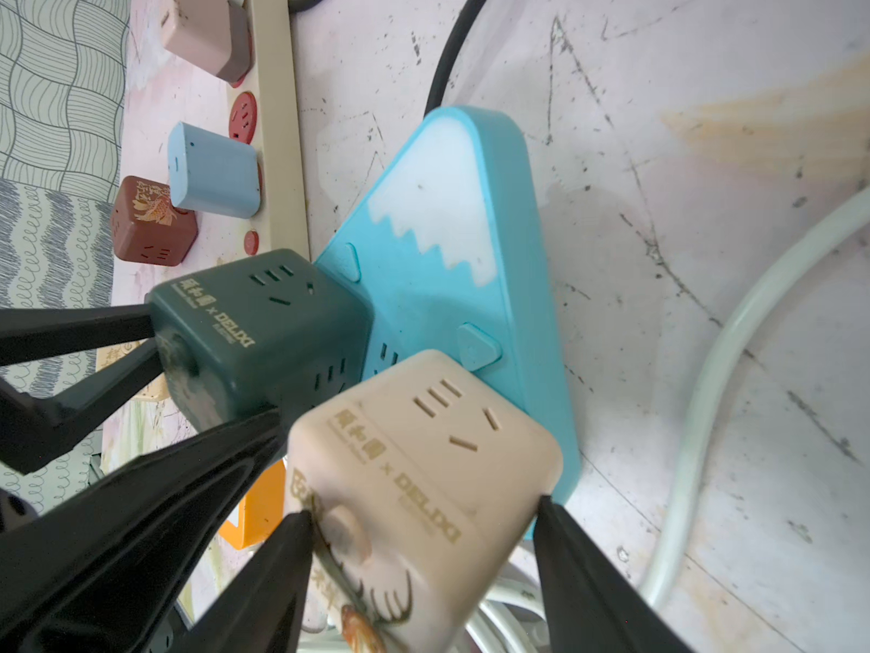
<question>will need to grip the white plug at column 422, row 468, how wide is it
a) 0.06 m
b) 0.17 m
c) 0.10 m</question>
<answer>a</answer>
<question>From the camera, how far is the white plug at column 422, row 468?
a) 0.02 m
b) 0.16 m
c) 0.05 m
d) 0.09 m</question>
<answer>d</answer>
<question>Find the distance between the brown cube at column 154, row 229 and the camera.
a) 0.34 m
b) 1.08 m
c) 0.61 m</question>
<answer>a</answer>
